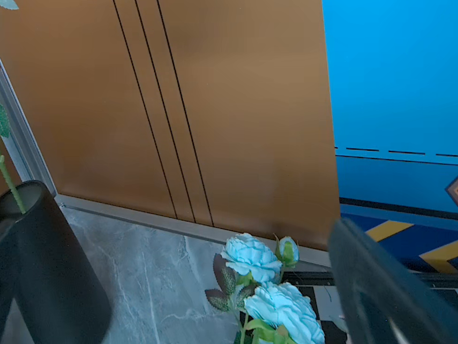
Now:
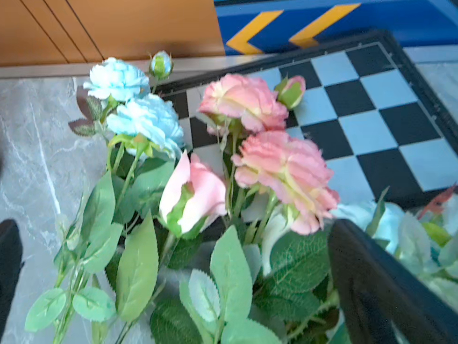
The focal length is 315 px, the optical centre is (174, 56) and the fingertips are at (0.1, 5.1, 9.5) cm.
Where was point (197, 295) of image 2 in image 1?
out of view
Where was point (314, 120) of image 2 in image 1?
out of view
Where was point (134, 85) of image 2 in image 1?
[270, 268]
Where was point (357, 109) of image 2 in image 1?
out of view
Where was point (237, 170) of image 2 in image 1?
out of view
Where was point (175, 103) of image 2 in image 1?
[310, 299]
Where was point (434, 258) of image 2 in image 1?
out of view
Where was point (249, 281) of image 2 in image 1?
out of view
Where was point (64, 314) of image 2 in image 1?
out of view
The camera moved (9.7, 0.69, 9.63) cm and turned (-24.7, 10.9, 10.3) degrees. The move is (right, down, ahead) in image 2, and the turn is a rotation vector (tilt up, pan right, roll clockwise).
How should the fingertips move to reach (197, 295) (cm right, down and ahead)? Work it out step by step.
Same point in image 1: out of view, so can't triangulate
Estimated depth ≈ 21.6 cm
Right of the camera ≈ 1.6 cm
Down from the camera ≈ 15.3 cm
Offset = (right, down, depth) − fingertips = (1.6, 15.3, 21.6) − (0.1, 5.1, 9.5) = (1.5, 10.2, 12.1) cm
Would the fingertips close on that exact spot? no
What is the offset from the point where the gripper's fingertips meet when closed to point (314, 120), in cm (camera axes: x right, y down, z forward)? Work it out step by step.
Same point in image 1: out of view, so can't triangulate
Estimated depth ≈ 30.6 cm
Right of the camera ≈ 13.7 cm
Down from the camera ≈ 5.7 cm
Offset = (right, down, depth) − fingertips = (13.7, 5.7, 30.6) − (0.1, 5.1, 9.5) = (13.6, 0.6, 21.1) cm
Would the fingertips close on that exact spot? no
